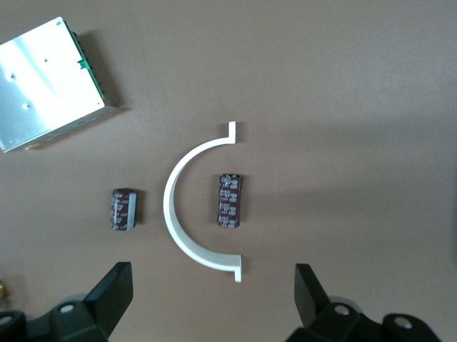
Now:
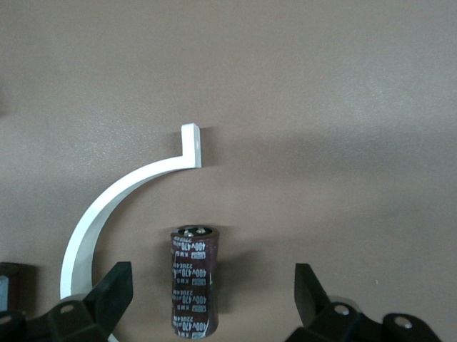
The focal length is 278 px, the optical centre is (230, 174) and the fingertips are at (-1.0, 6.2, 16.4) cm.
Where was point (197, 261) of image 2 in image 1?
[233, 189]
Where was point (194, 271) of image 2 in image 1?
[231, 194]
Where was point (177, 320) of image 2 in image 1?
[220, 218]
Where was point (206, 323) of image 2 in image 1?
[235, 220]
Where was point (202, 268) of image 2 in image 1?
[235, 193]
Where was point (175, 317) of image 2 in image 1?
[219, 217]
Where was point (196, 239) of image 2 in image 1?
[233, 178]
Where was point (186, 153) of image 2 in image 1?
[231, 136]
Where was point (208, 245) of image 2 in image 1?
[239, 182]
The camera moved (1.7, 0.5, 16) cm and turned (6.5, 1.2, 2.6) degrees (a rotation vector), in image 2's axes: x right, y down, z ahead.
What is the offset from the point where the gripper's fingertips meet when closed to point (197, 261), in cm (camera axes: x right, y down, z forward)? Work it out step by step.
Same point in image 1: (233, 189)
Lens distortion: small
With the camera's turn undone = (233, 189) rotated by (-6.5, -1.2, -2.6) degrees = (229, 221)
Shift in y = 221 - 261 = -40 px
Pixels from centre = 221 - 174 = 47 px
Depth = (focal length * move down - pixels from centre * move ahead) / shift = (278 * 0.5 - 47 * 16) / (-40) = (139 - 752) / (-40) = -613 / (-40) = 15.3 cm
Right of the camera = (x - centre x) * depth / focal length = (197 - 230) * 15.3 / 278 = -1.8 cm
Down from the camera = (y - centre y) * depth / focal length = (261 - 174) * 15.3 / 278 = 4.8 cm
From the fingertips = (right, down, depth) - fingertips = (-1.8, 4.8, 15.3) - (-1.0, 6.2, 16.4) = (-0.8, -1.4, -1.1) cm
Between the fingers? maybe
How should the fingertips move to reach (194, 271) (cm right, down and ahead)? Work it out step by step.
Same point in image 1: (231, 194)
Lens distortion: small
With the camera's turn undone = (231, 194) rotated by (-6.5, -1.2, -2.6) degrees = (227, 226)
Shift in y = 226 - 271 = -45 px
Pixels from centre = 226 - 174 = 52 px
Depth = (focal length * move down - pixels from centre * move ahead) / shift = (278 * 0.5 - 52 * 16) / (-45) = (139 - 832) / (-45) = -693 / (-45) = 15.4 cm
Right of the camera = (x - centre x) * depth / focal length = (194 - 230) * 15.4 / 278 = -2.0 cm
Down from the camera = (y - centre y) * depth / focal length = (271 - 174) * 15.4 / 278 = 5.4 cm
From the fingertips = (right, down, depth) - fingertips = (-2.0, 5.4, 15.4) - (-1.0, 6.2, 16.4) = (-1.0, -0.8, -1.0) cm
Between the fingers? yes
